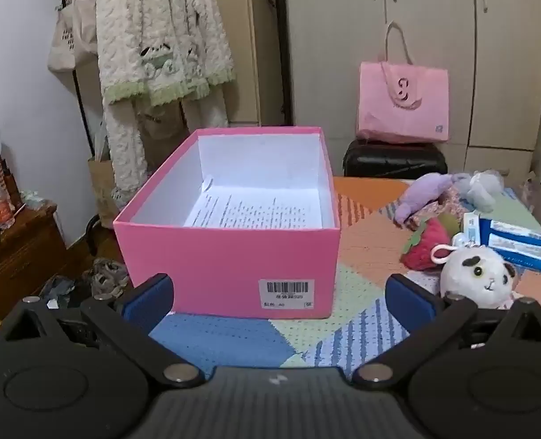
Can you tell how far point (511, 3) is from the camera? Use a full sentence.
Relative to the camera, point (511, 3) sits at a depth of 76.5 cm.
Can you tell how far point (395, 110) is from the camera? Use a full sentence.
Relative to the camera, point (395, 110) sits at a depth of 98.7 cm.
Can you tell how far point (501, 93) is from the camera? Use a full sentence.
Relative to the camera, point (501, 93) sits at a depth of 96.2 cm.
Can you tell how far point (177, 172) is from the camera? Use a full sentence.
Relative to the camera, point (177, 172) sits at a depth of 44.0 cm.
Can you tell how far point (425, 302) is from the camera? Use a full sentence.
Relative to the camera, point (425, 302) sits at a depth of 10.2 cm.
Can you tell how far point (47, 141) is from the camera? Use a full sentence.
Relative to the camera, point (47, 141) sits at a depth of 117.0 cm.
